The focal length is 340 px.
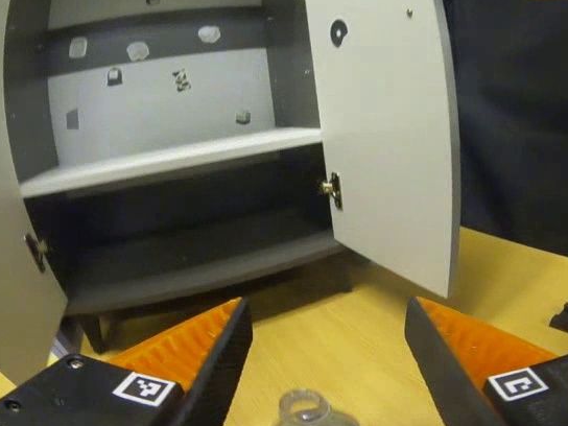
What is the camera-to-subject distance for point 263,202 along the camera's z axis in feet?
2.393

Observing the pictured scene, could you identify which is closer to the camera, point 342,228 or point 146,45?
point 342,228

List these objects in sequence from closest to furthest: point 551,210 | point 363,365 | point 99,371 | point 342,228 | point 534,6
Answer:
point 99,371, point 363,365, point 342,228, point 534,6, point 551,210

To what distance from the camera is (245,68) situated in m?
0.675

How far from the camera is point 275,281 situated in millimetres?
648

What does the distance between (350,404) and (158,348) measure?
13.33 inches

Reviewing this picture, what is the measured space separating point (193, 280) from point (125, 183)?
0.288 m

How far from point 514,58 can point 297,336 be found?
102.7cm

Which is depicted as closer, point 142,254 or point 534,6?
point 142,254

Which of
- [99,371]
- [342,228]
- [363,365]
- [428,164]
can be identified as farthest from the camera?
[342,228]

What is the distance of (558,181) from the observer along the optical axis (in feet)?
2.807

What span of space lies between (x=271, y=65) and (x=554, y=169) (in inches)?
38.68

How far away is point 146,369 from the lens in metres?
0.095

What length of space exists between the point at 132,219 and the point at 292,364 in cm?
43.3

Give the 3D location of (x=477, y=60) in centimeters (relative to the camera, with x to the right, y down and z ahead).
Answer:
(56.0, -49.0, 75.1)

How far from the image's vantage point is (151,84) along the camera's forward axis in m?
0.607

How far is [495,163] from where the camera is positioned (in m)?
0.861

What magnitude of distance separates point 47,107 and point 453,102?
684 mm

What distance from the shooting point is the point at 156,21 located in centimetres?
56.3

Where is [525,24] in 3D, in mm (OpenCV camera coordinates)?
(755, -646, 679)

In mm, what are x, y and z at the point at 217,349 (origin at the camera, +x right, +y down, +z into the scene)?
(-25, 58, 113)

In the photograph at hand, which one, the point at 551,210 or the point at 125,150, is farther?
the point at 551,210

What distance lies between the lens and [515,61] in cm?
73.3
